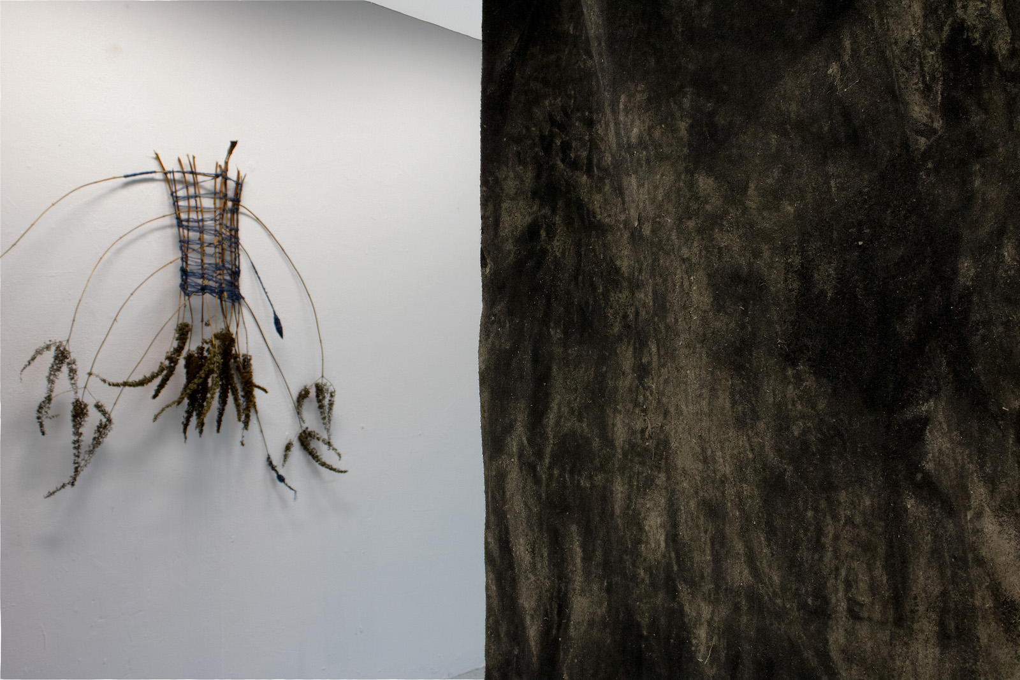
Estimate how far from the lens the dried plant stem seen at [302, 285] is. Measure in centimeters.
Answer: 185.8 centimeters or so.
